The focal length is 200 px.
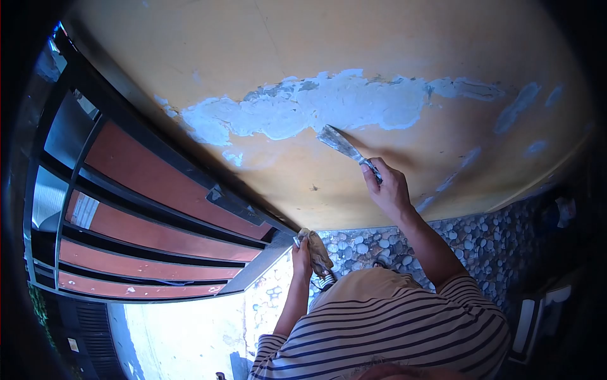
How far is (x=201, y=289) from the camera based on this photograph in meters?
0.860

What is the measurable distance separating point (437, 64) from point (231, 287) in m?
1.483

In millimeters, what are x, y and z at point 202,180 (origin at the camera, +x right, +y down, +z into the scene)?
(-265, -23, 439)

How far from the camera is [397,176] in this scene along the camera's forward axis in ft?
1.167

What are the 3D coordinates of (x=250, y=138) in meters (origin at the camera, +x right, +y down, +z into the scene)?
(-0.124, -0.109, 0.399)

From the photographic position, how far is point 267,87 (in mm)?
265

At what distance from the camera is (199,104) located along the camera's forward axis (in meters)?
0.285

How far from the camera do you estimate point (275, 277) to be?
1.521m

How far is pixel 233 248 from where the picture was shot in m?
0.819

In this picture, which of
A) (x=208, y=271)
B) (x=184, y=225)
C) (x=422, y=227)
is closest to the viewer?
(x=422, y=227)

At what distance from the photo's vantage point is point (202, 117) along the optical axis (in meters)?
0.321

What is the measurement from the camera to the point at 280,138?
1.303 feet

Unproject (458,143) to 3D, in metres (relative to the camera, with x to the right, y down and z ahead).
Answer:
(0.378, -0.114, 0.368)

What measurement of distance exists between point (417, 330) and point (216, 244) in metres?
0.727

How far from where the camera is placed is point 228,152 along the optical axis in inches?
17.73

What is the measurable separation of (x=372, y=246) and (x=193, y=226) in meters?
1.245

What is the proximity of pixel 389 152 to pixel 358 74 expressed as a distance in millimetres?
247

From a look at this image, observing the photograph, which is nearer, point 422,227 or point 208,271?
point 422,227

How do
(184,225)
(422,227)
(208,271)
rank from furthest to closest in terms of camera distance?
(208,271) > (184,225) > (422,227)

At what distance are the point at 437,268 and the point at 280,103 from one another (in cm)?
48.0

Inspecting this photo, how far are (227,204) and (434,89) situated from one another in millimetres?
548
